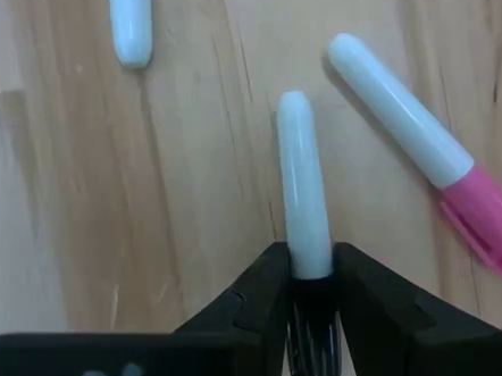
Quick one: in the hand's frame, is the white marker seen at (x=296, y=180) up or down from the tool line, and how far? Move 1 inch up.
